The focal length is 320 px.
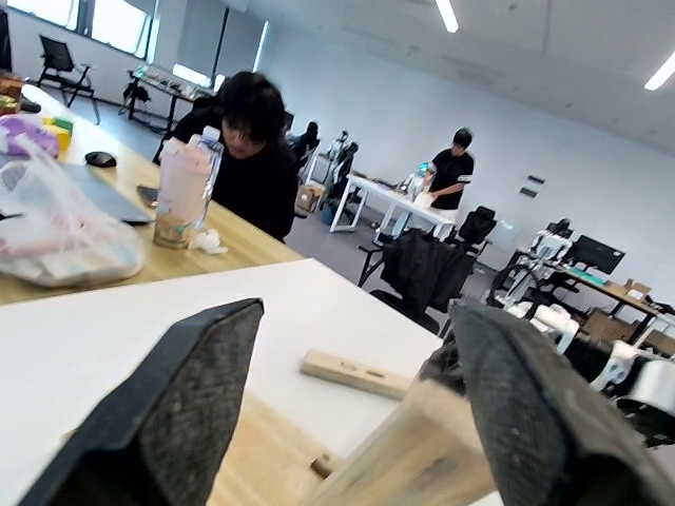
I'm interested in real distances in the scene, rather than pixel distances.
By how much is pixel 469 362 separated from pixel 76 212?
0.556 m

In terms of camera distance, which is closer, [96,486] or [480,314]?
[96,486]

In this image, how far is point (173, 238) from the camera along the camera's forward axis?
2.078 feet

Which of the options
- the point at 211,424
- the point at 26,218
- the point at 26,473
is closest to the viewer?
the point at 211,424

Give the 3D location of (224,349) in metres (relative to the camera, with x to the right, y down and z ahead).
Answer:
(-0.028, 0.017, 0.073)

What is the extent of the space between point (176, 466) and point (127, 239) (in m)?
0.556

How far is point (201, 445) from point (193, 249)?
2.207ft

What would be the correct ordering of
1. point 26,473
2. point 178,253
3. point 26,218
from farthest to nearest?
1. point 178,253
2. point 26,218
3. point 26,473

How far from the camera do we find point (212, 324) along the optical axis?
0.227 ft

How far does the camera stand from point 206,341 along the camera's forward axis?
0.066 m

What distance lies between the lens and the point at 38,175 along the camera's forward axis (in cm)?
42.4

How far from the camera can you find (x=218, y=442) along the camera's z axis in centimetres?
7.2

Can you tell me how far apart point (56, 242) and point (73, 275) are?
0.154ft

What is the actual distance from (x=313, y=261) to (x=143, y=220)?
38.1 centimetres

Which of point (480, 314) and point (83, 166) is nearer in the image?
point (480, 314)

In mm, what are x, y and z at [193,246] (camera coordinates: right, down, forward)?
(-325, -64, 673)

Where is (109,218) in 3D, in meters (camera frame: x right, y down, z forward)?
(-0.375, -0.091, 0.503)

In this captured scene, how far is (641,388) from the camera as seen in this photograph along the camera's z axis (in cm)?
30.1

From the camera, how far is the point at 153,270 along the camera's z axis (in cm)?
54.8

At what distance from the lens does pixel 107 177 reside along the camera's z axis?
2.657ft

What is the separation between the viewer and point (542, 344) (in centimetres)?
6.6

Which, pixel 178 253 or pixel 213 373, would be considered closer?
pixel 213 373

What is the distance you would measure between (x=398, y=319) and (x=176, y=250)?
487 millimetres
